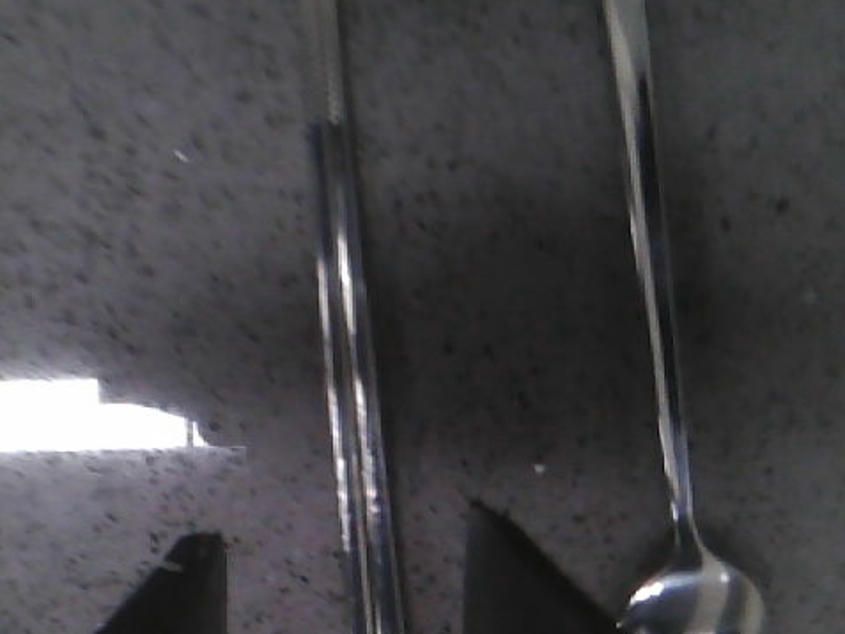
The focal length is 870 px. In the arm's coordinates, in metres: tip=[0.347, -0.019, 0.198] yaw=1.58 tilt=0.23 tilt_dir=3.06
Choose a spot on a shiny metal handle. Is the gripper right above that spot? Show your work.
Shiny metal handle: at (647, 216)
Where the gripper would land: (343, 451)
Offset right in the picture ≈ 0.067 m
Offset up in the picture ≈ 0.050 m
Picture right, in the arm's axes = (cos(yaw), sin(yaw)) = (cos(1.58), sin(1.58)) = (-0.009, 1.000)
Picture up, in the arm's axes = (-sin(yaw), cos(yaw)) = (-1.000, -0.009)
Move = offset right × picture right + offset up × picture up = 0.067 × (-0.009, 1.000) + 0.050 × (-1.000, -0.009) = (-0.051, 0.067) m
New position = tip + move = (0.347, -0.019) + (-0.051, 0.067) = (0.296, 0.048) m
Distance to move = √((-0.051)² + 0.067²) = 0.084 m
Lined up (within 0.02 m)? 0.084 ≥ 0.02, so no
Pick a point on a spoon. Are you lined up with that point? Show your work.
Spoon: at (695, 615)
Where the gripper would land: (343, 451)
Offset right in the picture ≈ 0.083 m
Offset up in the picture ≈ -0.044 m
Picture right, in the arm's axes = (cos(yaw), sin(yaw)) = (cos(1.58), sin(1.58)) = (-0.009, 1.000)
Picture up, in the arm's axes = (-sin(yaw), cos(yaw)) = (-1.000, -0.009)
Move = offset right × picture right + offset up × picture up = 0.083 × (-0.009, 1.000) + (-0.044) × (-1.000, -0.009) = (0.043, 0.083) m
New position = tip + move = (0.347, -0.019) + (0.043, 0.083) = (0.390, 0.064) m
Distance to move = √(0.043² + 0.083²) = 0.093 m
Lined up (within 0.02 m)? 0.093 ≥ 0.02, so no
